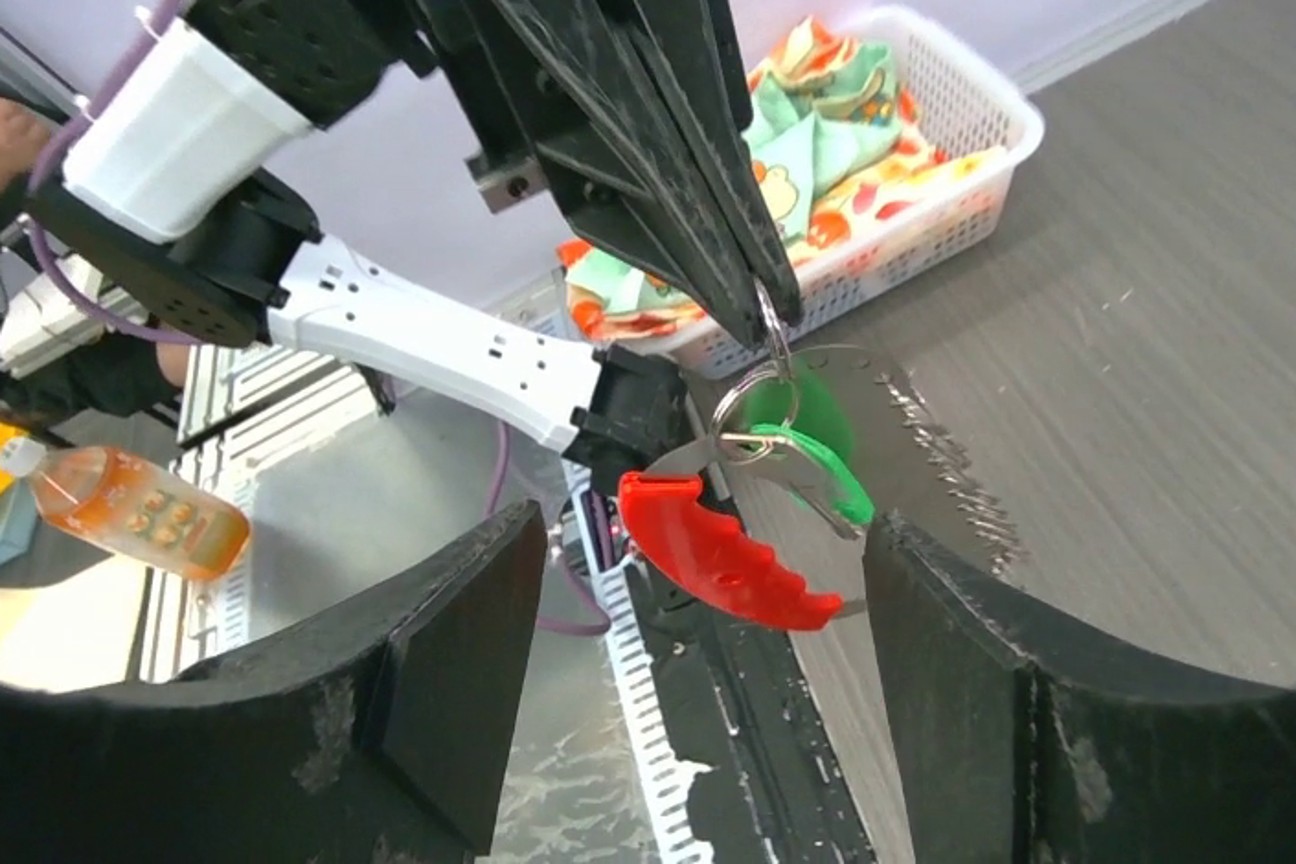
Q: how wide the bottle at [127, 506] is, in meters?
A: I'd put it at 0.079 m.
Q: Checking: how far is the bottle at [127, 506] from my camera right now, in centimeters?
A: 67.1 cm, roughly.
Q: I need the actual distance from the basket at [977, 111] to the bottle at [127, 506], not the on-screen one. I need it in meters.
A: They're about 0.780 m apart.
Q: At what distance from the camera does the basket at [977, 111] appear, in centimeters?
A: Maybe 63.1 cm.
